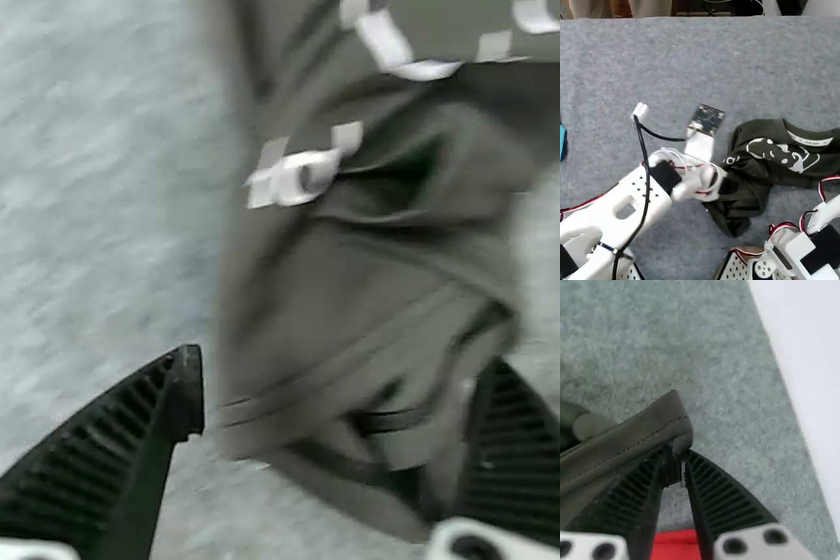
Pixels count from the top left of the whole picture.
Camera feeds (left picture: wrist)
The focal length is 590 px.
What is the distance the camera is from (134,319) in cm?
18.5

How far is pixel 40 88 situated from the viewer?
0.179 m

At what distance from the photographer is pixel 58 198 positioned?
0.180 m

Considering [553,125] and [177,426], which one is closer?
[177,426]

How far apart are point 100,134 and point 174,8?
4.7 centimetres

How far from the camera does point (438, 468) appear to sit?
0.567 ft

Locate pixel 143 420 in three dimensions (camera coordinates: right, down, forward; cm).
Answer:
(-2.5, 2.5, 10.7)

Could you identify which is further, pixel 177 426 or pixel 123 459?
pixel 177 426

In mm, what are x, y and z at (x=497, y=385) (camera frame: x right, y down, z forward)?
(40, 20, 115)

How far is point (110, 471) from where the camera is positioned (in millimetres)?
92

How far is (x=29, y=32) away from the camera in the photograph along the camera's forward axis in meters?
0.179

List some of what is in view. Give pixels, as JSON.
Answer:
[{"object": "green shirt", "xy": [385, 260]}]

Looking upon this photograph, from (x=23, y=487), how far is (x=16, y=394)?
0.335 ft

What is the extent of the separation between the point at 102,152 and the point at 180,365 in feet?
0.296

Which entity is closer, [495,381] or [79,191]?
[495,381]

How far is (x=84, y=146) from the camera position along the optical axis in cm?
18.1

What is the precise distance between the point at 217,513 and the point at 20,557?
0.125 m

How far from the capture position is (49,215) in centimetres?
18.0
